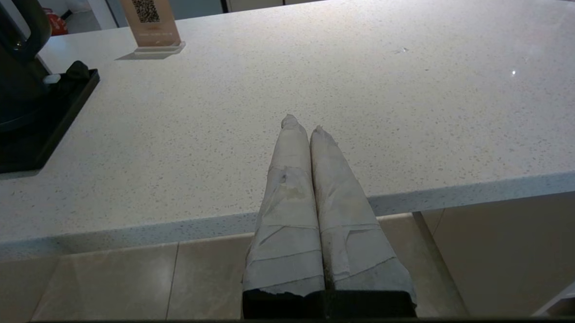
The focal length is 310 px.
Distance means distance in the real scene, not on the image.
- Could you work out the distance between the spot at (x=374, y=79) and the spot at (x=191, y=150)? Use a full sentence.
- Going straight from the spot at (x=374, y=79) to the spot at (x=191, y=150) covers 11.2 in.
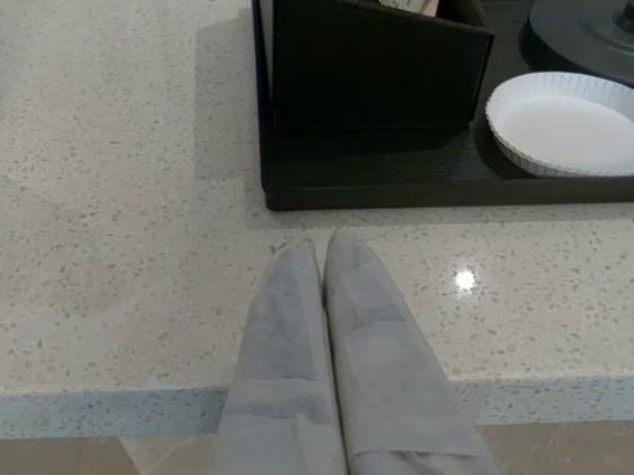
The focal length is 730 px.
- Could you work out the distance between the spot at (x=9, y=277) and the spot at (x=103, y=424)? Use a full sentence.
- Going straight from the spot at (x=9, y=277) to the spot at (x=103, y=424) covers 3.5 in.
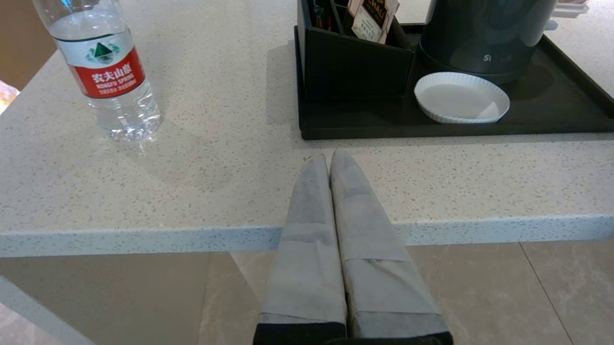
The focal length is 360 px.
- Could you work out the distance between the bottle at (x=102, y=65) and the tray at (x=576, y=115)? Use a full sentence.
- Going straight from the bottle at (x=102, y=65) to the tray at (x=576, y=115) covers 19.5 in.
